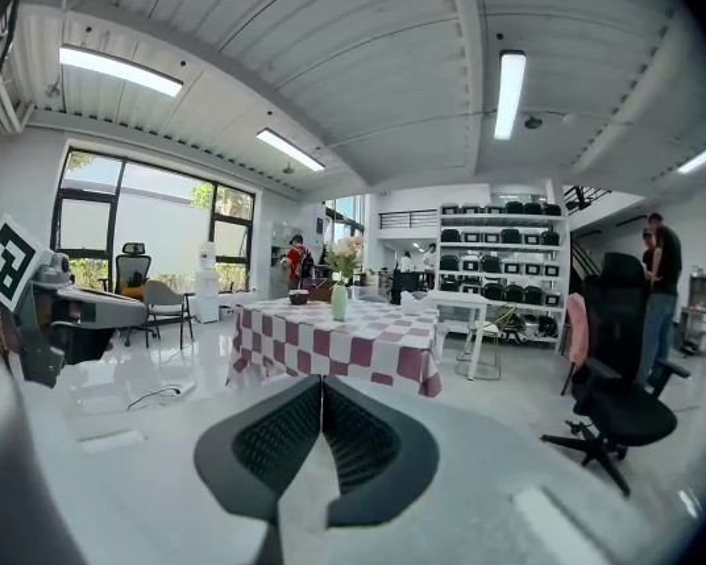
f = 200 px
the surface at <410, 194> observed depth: 548 cm
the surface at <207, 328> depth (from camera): 243 cm
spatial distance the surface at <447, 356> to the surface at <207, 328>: 331 cm
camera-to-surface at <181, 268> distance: 275 cm
